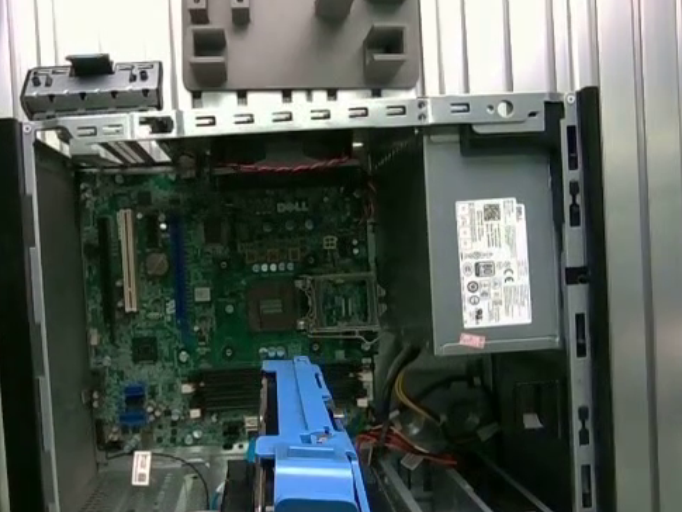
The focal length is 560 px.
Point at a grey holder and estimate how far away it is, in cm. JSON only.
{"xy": [329, 23], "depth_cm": 48.3}
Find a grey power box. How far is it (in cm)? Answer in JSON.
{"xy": [470, 248], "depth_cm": 33.8}
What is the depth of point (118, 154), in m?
0.393
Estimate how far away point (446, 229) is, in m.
0.337
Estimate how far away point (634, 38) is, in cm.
49.5
